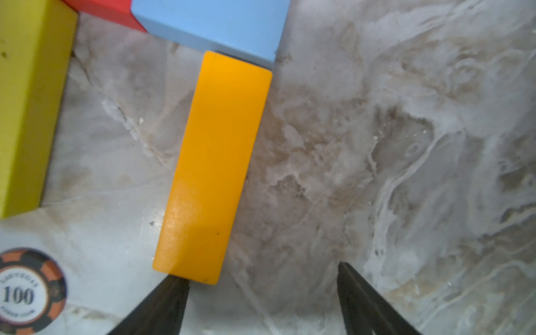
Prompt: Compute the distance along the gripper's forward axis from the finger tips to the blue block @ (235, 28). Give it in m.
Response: The blue block @ (235, 28): 0.029 m.

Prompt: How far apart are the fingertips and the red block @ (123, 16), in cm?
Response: approx 12.5 cm

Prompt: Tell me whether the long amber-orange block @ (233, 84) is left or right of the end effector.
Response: I'm going with left.

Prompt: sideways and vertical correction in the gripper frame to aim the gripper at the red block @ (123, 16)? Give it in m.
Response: The alignment correction needed for the red block @ (123, 16) in the end effector's frame is 0.060 m left and 0.105 m up.

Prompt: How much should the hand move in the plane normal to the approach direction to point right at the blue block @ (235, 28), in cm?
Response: To line the gripper up with the blue block @ (235, 28) in its own frame, it should move 1.3 cm left and 10.0 cm up.

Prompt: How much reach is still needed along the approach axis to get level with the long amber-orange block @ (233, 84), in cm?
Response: About 2.1 cm along the axis.

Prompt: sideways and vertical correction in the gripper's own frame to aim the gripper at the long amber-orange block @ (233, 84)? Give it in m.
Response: Move the gripper 0.013 m left and 0.081 m up.

